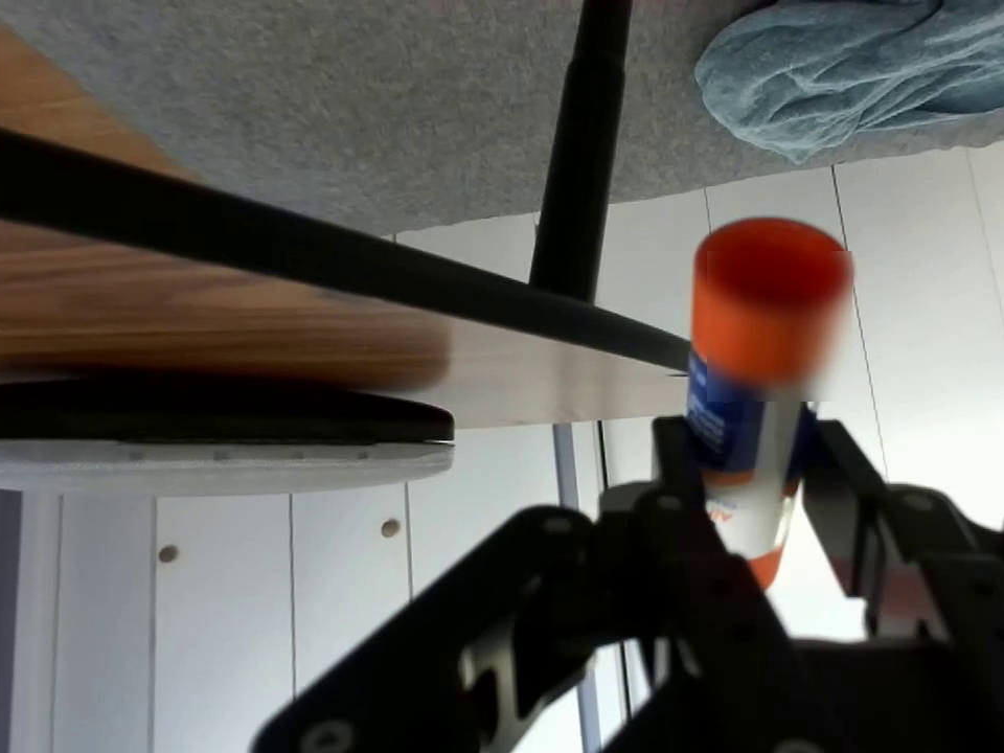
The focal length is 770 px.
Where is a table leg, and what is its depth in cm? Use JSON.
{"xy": [579, 158], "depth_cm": 37.2}
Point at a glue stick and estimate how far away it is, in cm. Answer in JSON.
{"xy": [737, 418], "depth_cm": 14.5}
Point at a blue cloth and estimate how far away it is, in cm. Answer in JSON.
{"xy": [880, 72], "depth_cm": 74.0}
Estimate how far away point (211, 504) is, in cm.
217.6
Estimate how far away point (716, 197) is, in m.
2.214
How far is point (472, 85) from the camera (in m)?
0.897
